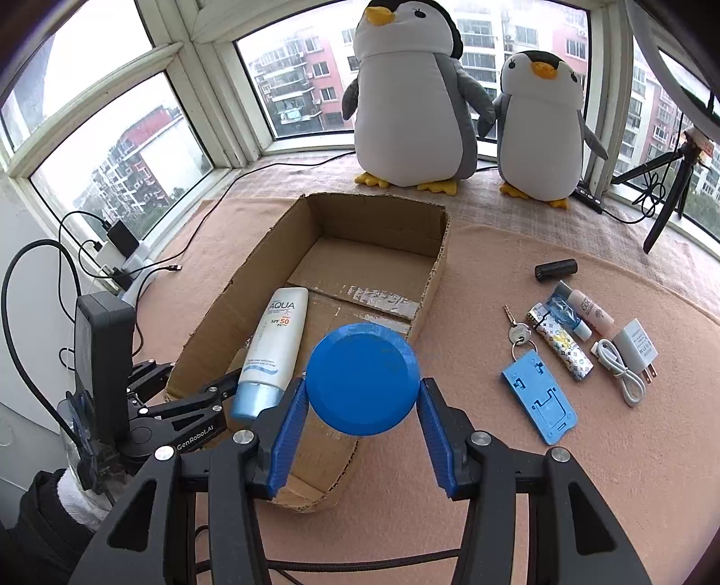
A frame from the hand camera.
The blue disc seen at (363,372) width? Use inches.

About 1.8 inches

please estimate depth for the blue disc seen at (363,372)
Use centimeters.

About 10.4 centimeters

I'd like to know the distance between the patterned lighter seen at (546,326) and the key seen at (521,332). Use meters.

About 0.025 meters

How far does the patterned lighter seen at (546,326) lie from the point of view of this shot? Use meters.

About 0.206 meters

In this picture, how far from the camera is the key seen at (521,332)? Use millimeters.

About 216 millimeters

